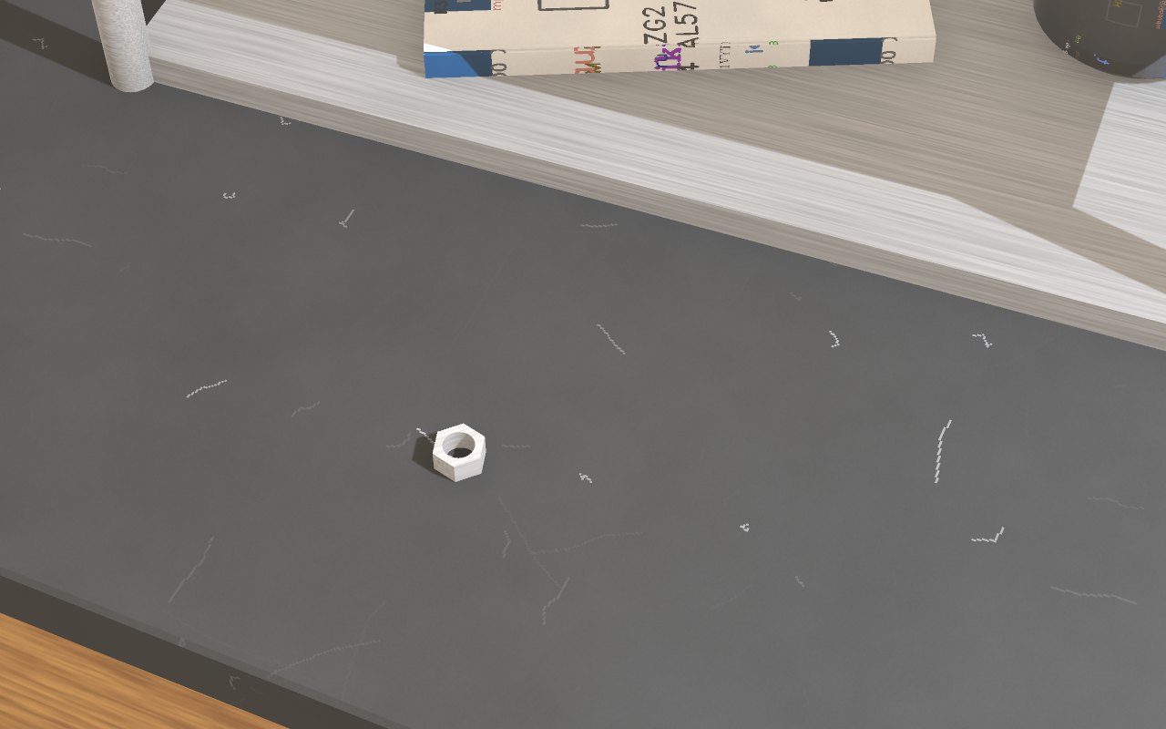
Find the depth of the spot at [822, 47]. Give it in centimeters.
Approximately 83.9 cm.
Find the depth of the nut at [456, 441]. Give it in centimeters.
Approximately 74.5 cm.
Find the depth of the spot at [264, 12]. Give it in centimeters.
Approximately 87.0 cm.
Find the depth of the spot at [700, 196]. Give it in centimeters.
Approximately 80.2 cm.
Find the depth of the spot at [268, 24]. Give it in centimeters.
Approximately 86.6 cm.
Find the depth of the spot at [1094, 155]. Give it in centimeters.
Approximately 81.3 cm.
